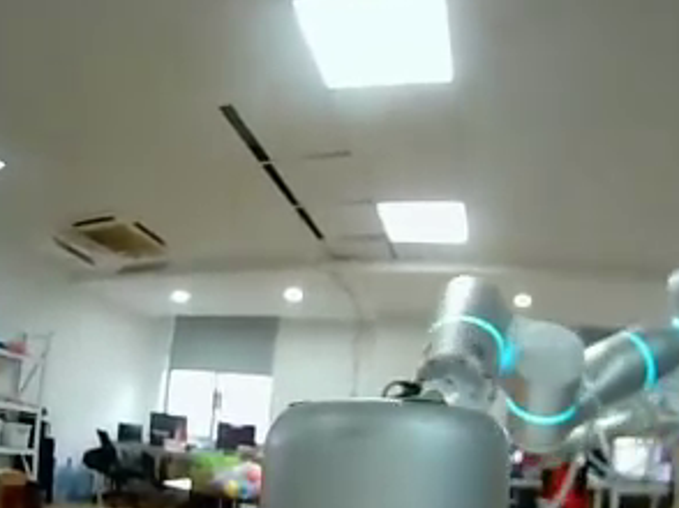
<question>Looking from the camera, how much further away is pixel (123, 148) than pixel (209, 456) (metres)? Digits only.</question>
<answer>0.59</answer>
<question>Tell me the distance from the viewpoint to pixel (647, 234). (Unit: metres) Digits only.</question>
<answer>3.19</answer>
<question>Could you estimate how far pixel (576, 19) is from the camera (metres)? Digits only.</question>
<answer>1.72</answer>
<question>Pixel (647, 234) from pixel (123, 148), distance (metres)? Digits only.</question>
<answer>3.71</answer>
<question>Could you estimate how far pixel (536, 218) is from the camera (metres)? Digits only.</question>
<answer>3.34</answer>
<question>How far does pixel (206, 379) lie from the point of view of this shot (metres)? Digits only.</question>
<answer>5.91</answer>
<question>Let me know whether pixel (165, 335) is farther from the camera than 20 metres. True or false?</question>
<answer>False.</answer>
